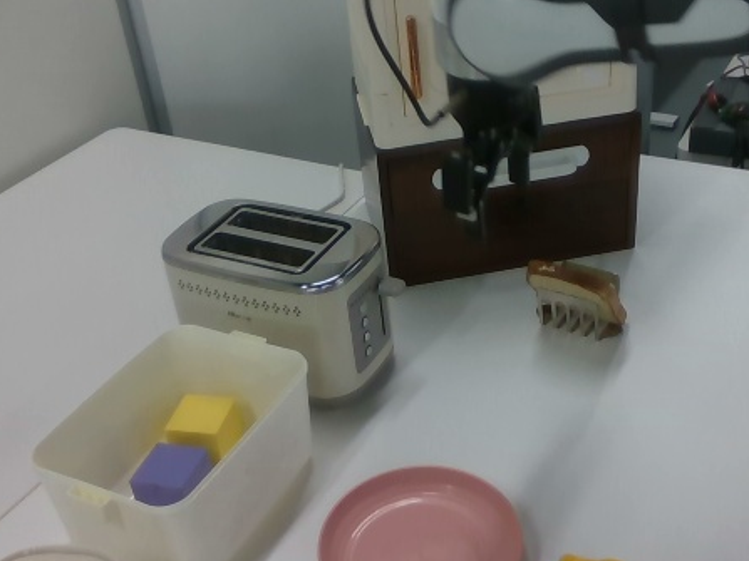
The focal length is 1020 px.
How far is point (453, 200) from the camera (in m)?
0.936
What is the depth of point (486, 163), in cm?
94.5
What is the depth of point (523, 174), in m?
1.027
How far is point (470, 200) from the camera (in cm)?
92.9
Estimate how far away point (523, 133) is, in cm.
97.3
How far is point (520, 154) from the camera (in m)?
1.014
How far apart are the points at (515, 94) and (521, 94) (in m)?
0.010
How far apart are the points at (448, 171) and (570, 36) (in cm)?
24.7
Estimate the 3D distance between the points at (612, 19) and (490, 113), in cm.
23.7
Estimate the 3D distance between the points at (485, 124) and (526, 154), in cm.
11.4
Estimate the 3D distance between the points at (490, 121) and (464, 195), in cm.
7.0
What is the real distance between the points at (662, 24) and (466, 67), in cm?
23.8
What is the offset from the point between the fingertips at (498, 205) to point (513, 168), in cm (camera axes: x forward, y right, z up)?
1.9, 1.7, 3.8
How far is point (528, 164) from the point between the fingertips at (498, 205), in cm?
5.1
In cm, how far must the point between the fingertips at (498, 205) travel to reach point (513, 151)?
5.6
